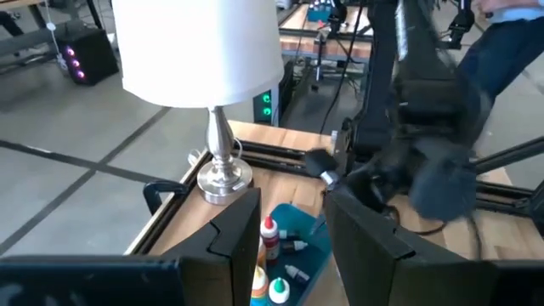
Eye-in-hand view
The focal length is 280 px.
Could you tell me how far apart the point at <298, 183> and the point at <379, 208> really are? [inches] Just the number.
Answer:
14.3
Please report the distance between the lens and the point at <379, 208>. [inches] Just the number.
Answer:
12.3
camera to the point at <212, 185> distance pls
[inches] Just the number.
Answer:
24.1
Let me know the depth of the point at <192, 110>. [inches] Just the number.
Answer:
105.7
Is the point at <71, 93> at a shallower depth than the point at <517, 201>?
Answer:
no
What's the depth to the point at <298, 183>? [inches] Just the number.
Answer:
26.4
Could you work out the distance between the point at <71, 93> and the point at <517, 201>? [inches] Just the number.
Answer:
144.9
